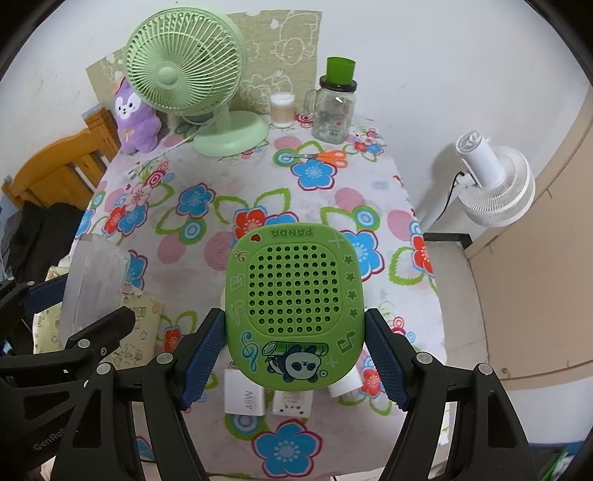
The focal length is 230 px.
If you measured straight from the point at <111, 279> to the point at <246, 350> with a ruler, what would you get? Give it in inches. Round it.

Best guess: 4 in.

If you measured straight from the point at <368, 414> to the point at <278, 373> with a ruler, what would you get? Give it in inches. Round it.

Best guess: 8 in.

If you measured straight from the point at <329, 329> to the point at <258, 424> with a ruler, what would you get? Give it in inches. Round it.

Best guess: 8 in.

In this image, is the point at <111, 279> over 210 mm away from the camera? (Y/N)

N

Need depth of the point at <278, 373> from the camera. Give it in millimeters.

103 mm from the camera.

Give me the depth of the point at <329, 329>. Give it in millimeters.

Roughly 109 mm.

